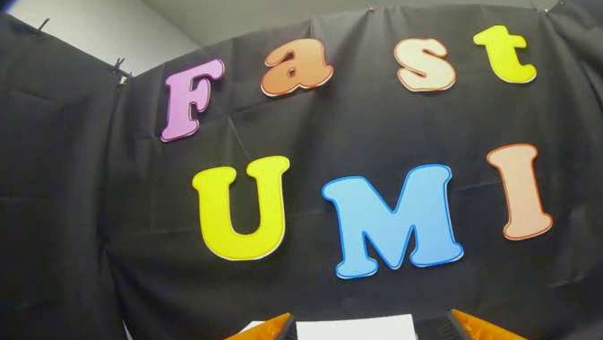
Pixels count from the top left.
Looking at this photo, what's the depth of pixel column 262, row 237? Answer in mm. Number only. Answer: 771
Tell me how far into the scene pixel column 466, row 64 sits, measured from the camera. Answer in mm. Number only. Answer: 764
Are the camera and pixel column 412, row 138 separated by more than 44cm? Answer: yes
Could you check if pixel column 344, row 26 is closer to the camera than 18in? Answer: no
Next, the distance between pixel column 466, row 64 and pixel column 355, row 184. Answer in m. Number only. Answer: 0.581
